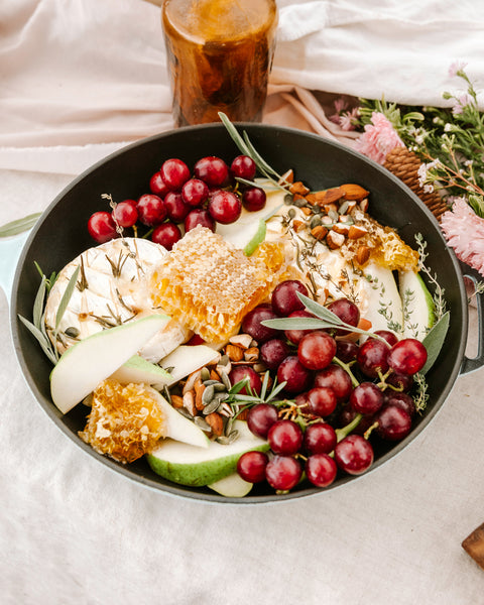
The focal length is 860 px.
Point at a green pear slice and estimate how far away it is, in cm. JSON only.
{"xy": [203, 458], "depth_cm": 52.5}
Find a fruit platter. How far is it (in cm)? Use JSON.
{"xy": [237, 313], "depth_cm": 55.4}
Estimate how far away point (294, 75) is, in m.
0.699
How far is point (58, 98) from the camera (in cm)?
71.7
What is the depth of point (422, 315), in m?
0.580
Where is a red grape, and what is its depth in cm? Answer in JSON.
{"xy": [317, 350], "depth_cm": 52.1}
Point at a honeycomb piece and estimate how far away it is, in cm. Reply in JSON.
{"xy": [214, 282], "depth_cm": 55.4}
